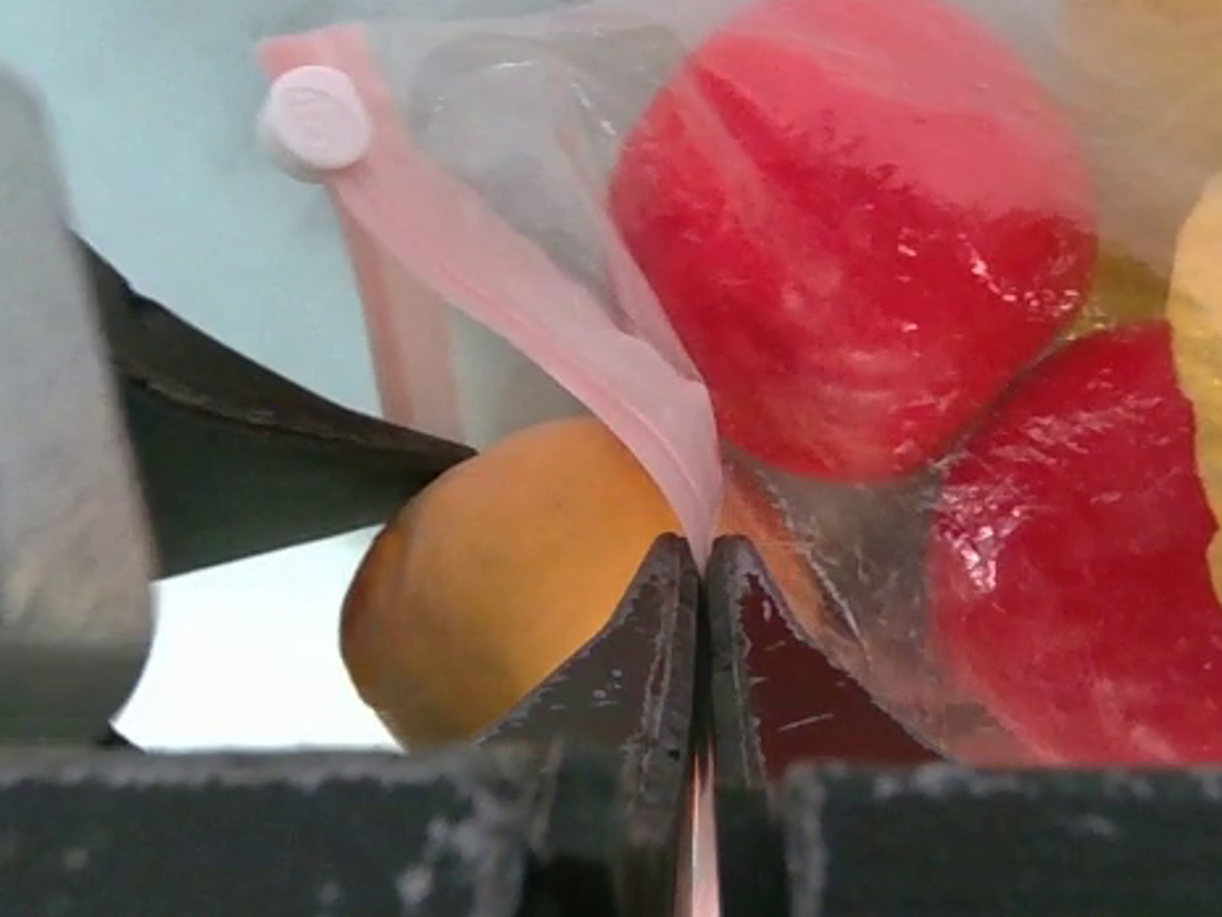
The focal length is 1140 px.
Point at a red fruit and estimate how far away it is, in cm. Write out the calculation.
Pixel: (849, 180)
Endpoints: (685, 62), (1005, 383)
Size in the image = √((1005 − 685)² + (383 − 62)²) = 453 px
Actual size ≈ 7.0 cm
Depth = focal length × actual size / size in the image = 1140 × 7.0 / 453 = 17.6 cm
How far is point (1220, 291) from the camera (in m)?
0.135
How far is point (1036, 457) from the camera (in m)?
0.172
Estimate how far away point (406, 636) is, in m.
0.177
